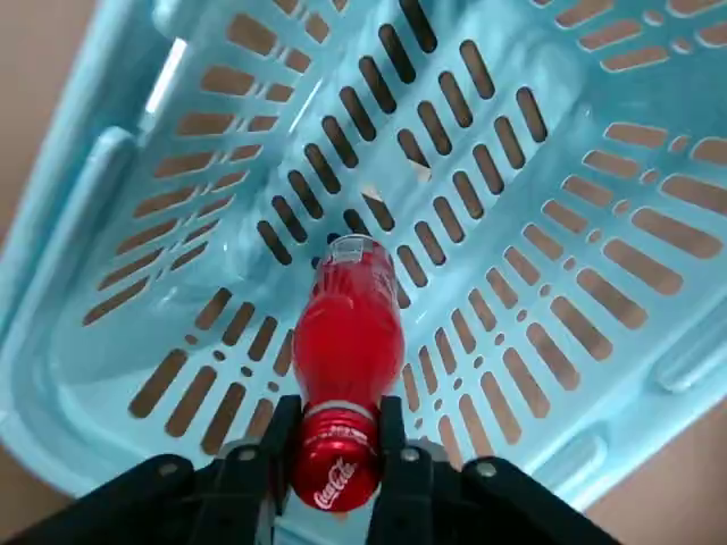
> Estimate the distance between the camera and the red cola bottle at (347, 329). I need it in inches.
6.5 in
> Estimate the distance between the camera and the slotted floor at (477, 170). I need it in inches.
12.0 in
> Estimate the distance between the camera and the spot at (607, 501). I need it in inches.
16.6 in
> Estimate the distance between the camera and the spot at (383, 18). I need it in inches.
10.7 in
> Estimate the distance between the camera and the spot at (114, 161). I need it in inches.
5.4 in
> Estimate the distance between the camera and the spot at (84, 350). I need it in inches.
7.5 in
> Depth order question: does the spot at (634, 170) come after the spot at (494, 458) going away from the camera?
yes
